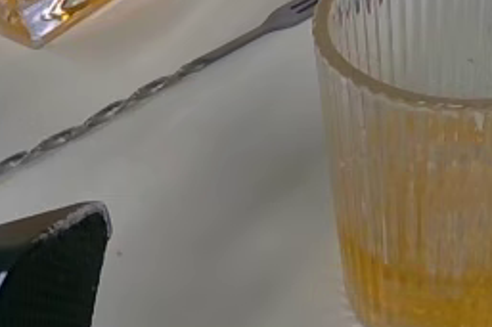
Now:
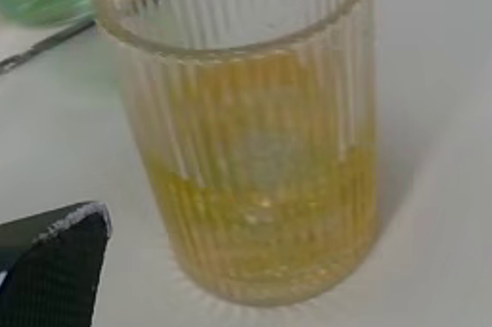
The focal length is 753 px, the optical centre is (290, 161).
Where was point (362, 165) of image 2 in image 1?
out of view
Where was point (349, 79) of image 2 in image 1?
out of view
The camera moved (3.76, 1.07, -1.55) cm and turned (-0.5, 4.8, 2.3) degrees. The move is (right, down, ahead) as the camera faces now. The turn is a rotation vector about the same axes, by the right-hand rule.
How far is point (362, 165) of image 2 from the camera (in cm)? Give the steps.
Match in image 1: out of view, so can't triangulate
Depth ≈ 21.0 cm
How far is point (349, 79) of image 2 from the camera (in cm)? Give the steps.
Match in image 1: out of view, so can't triangulate
Depth ≈ 18.3 cm
